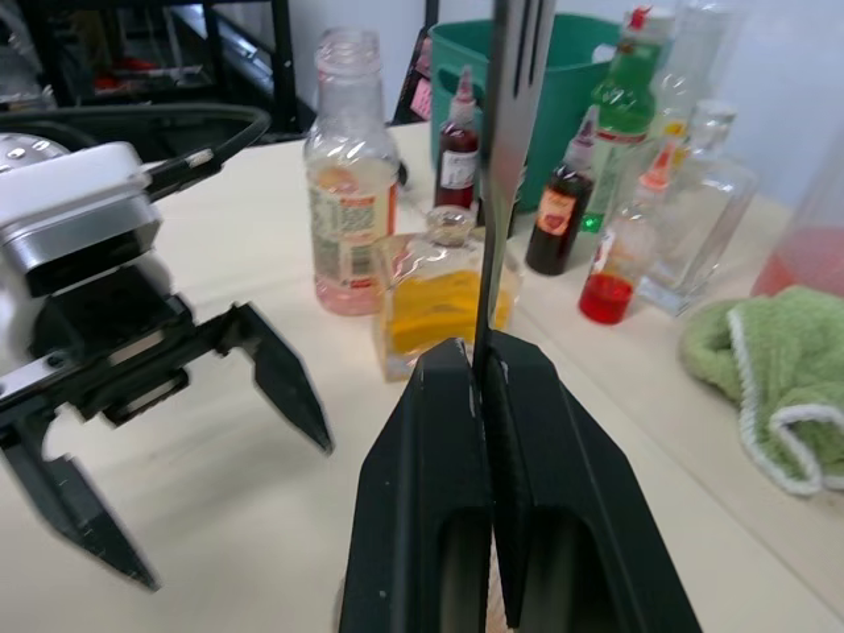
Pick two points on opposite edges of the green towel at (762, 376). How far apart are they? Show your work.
Real span ≈ 11.1 cm
Edge pixels: (762, 297), (762, 468)
Span in pixels = 468 - 297 = 171 px
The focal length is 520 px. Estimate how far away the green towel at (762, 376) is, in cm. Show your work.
Distance from the camera = focal length · real span / span in pixels = 520 · 11.1 / 171 = 33.8 cm
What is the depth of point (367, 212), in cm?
34.0
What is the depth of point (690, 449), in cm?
32.7
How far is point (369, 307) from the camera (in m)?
0.393
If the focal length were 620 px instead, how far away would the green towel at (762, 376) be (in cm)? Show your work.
Distance from the camera = focal length · real span / span in pixels = 620 · 11.1 / 171 = 40.2 cm
